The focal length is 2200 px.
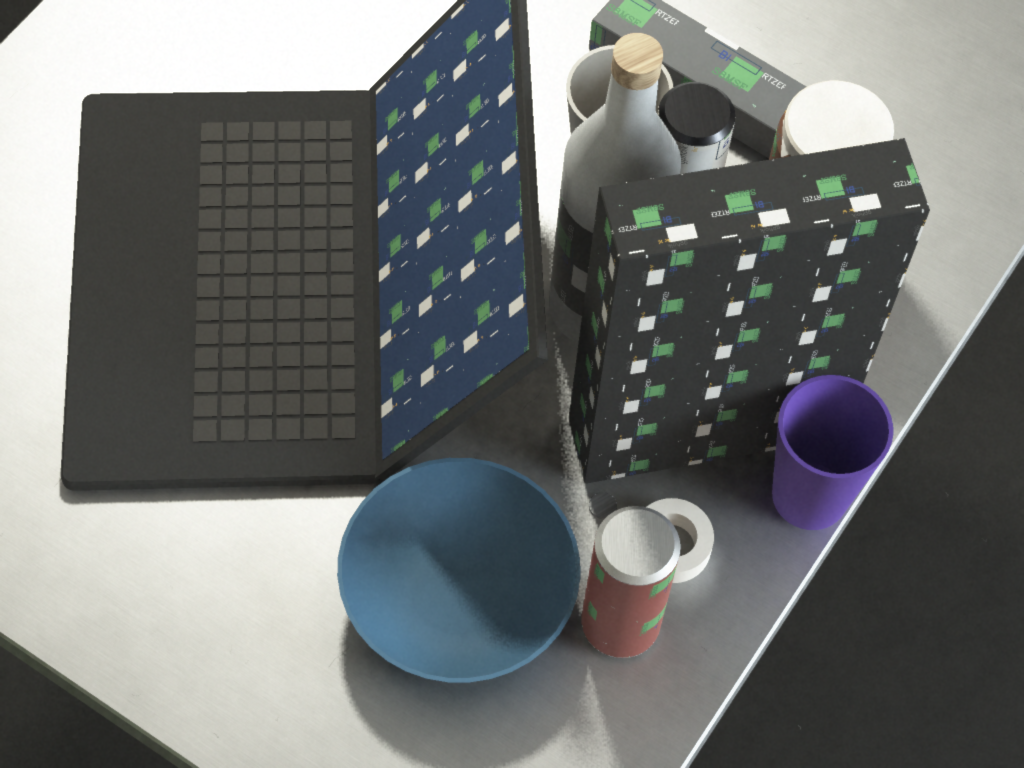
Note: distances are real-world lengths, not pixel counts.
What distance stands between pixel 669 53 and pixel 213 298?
0.39 meters

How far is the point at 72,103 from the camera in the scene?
1649 mm

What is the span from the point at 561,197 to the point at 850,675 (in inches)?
39.08

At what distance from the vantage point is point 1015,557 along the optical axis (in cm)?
235.6

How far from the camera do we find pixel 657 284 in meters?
1.29

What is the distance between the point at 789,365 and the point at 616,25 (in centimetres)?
36.3

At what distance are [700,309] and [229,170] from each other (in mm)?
443

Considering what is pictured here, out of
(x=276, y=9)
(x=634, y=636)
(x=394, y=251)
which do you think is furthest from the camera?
(x=276, y=9)

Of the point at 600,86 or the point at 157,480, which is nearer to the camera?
the point at 157,480

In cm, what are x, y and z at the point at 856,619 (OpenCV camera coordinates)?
(36.3, 24.8, 231.6)

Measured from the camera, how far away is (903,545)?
7.735 ft

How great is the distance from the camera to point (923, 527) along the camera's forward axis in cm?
236.9

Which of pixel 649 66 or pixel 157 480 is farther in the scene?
pixel 157 480

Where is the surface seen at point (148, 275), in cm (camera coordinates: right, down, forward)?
(-25.9, -7.7, 156.8)

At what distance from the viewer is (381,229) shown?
1.58m

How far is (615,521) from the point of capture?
1.36 meters

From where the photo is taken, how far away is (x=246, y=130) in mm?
1628
